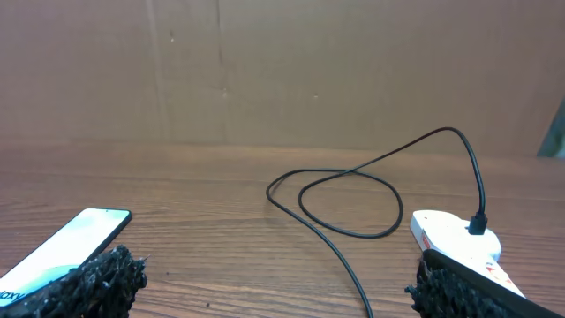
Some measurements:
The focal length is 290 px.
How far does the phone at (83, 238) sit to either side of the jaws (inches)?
The lateral offset of the phone at (83, 238) from the gripper fingertips is 10.0 in left.
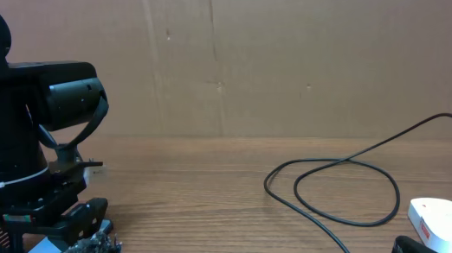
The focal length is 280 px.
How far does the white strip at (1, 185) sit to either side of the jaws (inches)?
The lateral offset of the white strip at (1, 185) from the gripper fingertips is 9.4 in left.
